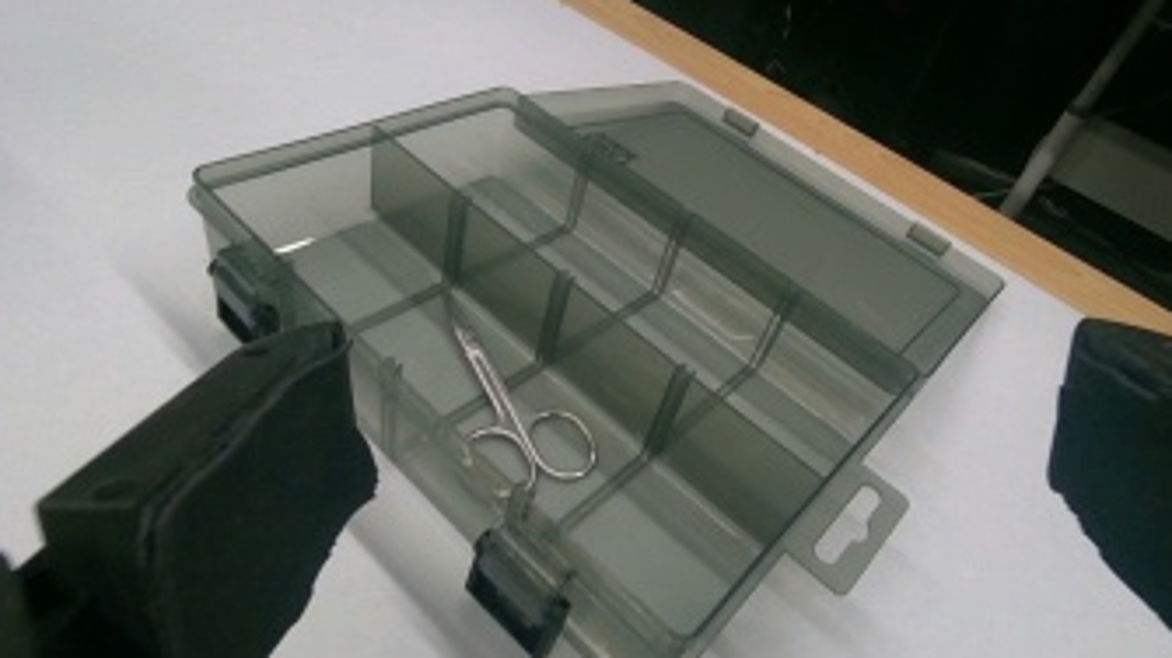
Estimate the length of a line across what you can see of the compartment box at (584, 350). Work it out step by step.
Actual size ~ 21.8 cm
Endpoints: (264, 152), (882, 535)
Size in pixels = sqrt((882 - 264)**2 + (535 - 152)**2) = 727 px
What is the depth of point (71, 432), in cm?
19.9
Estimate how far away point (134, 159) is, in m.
0.284
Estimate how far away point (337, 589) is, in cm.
18.6
